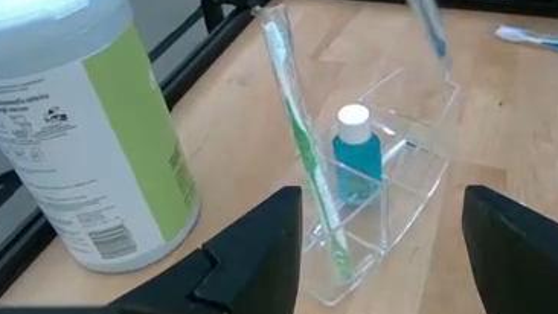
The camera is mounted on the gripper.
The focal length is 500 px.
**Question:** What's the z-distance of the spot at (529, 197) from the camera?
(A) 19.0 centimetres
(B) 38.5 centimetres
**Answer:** B

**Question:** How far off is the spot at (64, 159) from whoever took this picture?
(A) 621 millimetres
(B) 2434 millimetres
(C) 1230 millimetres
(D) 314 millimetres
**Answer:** D

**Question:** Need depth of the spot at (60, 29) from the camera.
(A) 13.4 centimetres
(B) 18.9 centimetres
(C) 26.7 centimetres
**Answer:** C

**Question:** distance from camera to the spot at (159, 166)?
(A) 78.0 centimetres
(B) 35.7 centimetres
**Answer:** B

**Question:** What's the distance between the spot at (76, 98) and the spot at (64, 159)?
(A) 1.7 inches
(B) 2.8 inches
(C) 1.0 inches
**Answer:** A

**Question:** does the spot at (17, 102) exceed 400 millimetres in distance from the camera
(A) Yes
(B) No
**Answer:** B

